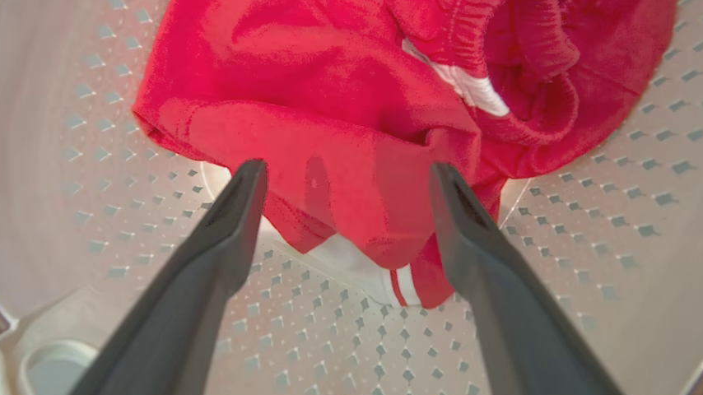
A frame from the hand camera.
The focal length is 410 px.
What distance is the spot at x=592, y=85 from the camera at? ~7.2 inches
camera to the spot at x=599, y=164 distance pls ~7.7 inches
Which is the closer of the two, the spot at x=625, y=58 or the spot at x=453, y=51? The spot at x=453, y=51
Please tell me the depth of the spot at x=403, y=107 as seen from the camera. ~6.1 inches
